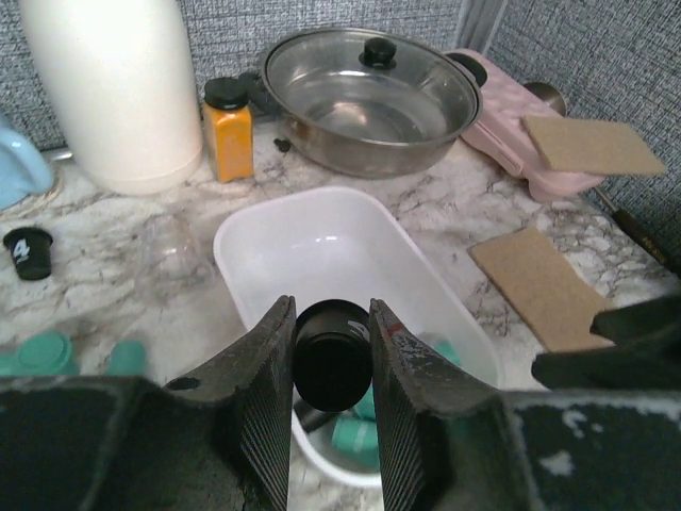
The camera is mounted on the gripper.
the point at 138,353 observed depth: 31.8 cm.
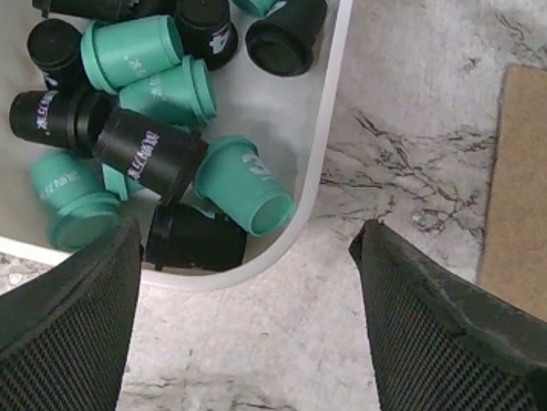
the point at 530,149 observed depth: 31.3 cm.
